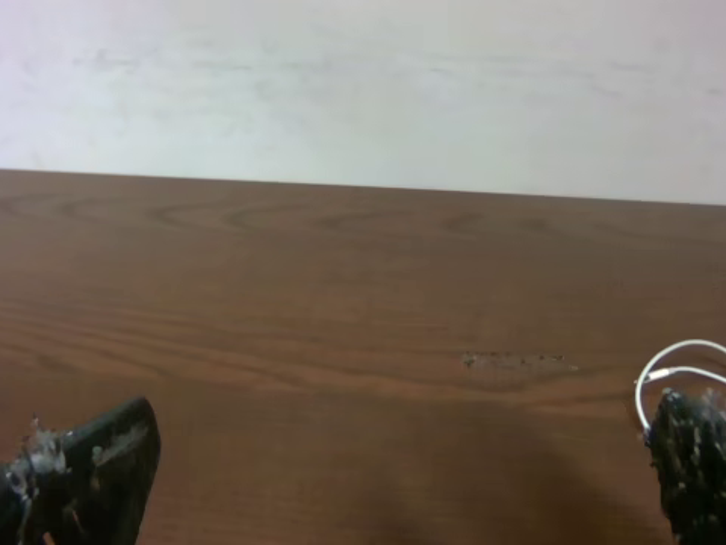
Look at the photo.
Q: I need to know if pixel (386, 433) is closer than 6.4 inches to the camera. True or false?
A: False
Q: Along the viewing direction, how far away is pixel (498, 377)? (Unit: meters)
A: About 0.335 meters
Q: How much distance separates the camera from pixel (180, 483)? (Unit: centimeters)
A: About 27.7 centimeters
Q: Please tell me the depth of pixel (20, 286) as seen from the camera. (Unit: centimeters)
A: About 44.9 centimeters
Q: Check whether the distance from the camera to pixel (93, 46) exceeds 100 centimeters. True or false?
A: False
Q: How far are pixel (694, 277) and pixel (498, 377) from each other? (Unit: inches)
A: About 9.3 inches
